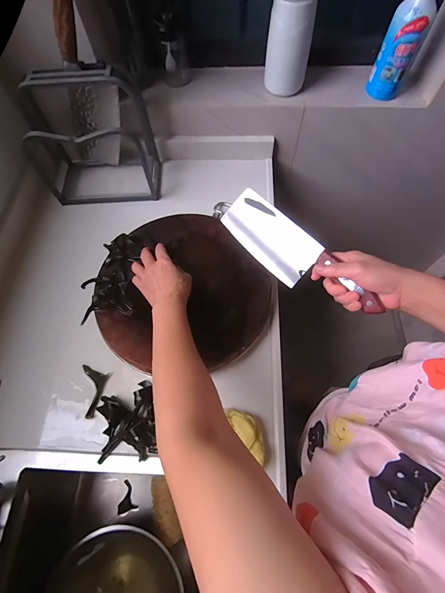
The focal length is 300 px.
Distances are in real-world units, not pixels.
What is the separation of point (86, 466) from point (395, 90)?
2.857 ft

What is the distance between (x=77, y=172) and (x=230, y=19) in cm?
46.4

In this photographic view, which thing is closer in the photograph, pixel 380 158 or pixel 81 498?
pixel 81 498

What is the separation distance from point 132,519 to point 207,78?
925mm

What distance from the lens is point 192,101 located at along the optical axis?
0.633 meters

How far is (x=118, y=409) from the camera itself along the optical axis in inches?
18.35

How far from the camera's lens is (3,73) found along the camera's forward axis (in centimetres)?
54.0

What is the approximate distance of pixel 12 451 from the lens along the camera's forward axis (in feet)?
1.508

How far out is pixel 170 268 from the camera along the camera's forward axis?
1.530ft

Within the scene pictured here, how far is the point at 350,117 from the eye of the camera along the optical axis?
63.0 cm

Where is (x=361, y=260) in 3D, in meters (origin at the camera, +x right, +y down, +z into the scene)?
(0.182, -0.048, 0.391)

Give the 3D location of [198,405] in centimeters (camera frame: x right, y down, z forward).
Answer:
(-2.4, 10.7, 29.5)

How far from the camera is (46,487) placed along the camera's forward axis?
24.35 inches

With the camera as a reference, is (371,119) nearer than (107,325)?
No

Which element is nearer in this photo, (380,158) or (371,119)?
(371,119)

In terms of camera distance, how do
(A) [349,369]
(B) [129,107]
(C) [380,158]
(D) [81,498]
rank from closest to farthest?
1. (B) [129,107]
2. (D) [81,498]
3. (C) [380,158]
4. (A) [349,369]

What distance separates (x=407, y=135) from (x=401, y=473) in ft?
2.403

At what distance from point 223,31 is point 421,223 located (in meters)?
0.766

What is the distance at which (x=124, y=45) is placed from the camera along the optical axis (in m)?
0.588

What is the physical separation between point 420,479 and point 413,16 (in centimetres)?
67.5

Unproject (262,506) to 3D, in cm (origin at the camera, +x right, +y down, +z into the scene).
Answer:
(2.5, 13.2, 18.9)

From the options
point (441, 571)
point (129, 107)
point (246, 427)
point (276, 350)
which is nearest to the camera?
point (441, 571)

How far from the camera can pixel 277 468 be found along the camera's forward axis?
17.38 inches
